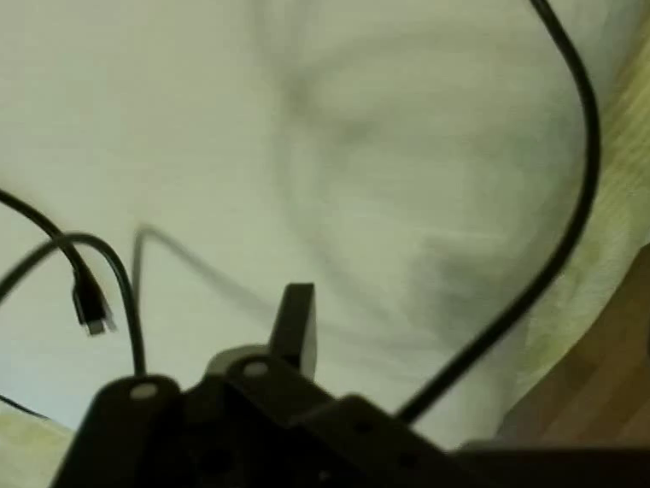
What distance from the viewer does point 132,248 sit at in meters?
0.32

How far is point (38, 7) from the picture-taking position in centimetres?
28.9

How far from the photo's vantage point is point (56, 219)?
1.077ft

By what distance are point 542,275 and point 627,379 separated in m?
1.11

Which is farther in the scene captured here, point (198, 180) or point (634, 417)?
point (634, 417)

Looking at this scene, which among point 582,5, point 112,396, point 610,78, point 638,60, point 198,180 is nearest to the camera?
point 112,396

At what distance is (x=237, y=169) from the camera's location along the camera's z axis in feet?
0.91

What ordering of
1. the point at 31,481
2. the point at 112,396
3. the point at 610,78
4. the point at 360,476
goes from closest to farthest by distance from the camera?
the point at 360,476
the point at 112,396
the point at 610,78
the point at 31,481

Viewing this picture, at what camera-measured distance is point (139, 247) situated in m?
0.31

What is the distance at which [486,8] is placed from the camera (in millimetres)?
225

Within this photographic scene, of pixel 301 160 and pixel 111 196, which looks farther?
pixel 111 196

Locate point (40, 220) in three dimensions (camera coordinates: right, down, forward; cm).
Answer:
(-14.4, -1.2, 33.1)

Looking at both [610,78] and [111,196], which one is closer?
[610,78]

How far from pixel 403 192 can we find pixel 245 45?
8.9 centimetres

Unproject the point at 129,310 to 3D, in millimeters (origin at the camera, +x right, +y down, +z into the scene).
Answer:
(-99, 34, 327)

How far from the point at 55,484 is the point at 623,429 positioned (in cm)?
138.3

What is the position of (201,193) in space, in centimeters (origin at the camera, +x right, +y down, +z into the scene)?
(-5.6, -2.3, 28.9)

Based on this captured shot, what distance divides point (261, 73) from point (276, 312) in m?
0.11

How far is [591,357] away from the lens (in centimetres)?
123.5

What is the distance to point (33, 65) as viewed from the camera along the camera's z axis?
0.982 feet

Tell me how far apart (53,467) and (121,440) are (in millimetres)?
665

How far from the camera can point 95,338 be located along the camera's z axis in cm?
35.3

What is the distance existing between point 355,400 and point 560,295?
0.39 meters
